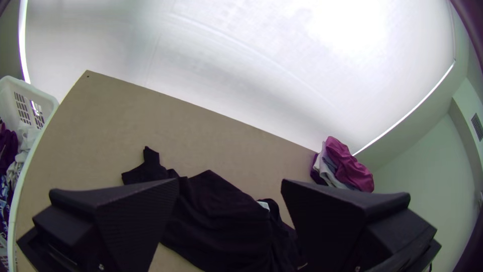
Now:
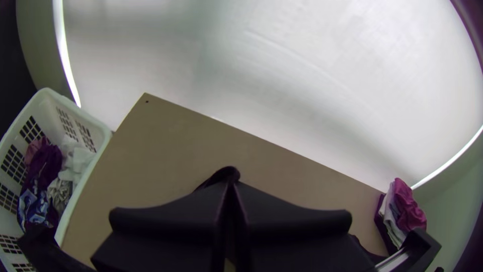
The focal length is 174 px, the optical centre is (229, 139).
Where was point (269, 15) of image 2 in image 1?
out of view
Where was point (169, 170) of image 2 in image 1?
[102, 125]
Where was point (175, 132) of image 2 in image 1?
[108, 97]
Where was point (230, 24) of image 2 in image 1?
[153, 7]
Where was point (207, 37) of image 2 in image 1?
[135, 18]
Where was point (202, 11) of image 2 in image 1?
out of view
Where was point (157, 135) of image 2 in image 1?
[94, 100]
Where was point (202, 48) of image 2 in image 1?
[132, 27]
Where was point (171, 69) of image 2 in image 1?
[108, 48]
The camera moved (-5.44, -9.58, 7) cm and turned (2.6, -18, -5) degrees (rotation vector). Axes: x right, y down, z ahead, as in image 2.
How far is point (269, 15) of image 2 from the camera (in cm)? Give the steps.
Same point in image 1: out of view, so can't triangulate
Depth by eye ≈ 25.1 cm
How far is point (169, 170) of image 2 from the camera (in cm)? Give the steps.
Same point in image 1: (102, 125)
Lens distortion: too large to triangulate
Depth by eye ≈ 32.3 cm
